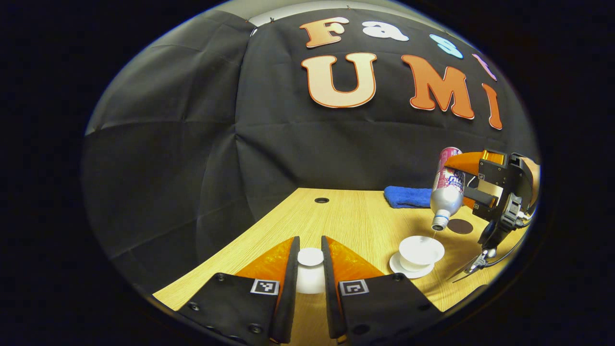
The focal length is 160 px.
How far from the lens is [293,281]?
71mm

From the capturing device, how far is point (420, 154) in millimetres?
493

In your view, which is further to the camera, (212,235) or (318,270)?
(212,235)

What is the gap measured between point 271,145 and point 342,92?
0.395 m

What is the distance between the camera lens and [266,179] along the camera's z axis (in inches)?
27.15

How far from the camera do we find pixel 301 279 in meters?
0.080

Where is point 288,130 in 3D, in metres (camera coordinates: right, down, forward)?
(-0.082, -0.214, 0.617)

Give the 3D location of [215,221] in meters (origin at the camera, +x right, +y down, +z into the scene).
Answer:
(-0.346, 0.198, 0.472)

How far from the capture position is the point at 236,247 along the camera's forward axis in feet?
0.870

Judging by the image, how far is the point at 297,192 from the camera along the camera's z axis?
2.255 feet

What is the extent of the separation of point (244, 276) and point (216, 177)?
528 mm

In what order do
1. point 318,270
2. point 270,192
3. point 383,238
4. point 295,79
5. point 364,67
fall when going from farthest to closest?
1. point 270,192
2. point 295,79
3. point 364,67
4. point 383,238
5. point 318,270

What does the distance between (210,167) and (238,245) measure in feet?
1.128

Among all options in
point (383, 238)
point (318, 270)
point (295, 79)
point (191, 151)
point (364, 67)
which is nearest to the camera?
point (318, 270)

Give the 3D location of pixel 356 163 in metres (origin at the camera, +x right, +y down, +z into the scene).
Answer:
(0.201, -0.053, 0.607)

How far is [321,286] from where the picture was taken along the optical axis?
7.2 cm

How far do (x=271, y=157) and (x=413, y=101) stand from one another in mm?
662

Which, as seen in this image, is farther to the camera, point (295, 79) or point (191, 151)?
point (295, 79)

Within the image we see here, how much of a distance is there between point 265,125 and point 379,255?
0.654 m

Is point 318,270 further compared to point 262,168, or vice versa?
point 262,168

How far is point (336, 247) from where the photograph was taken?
0.118 meters

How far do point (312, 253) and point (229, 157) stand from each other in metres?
0.585

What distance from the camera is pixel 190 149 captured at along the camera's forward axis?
372 mm
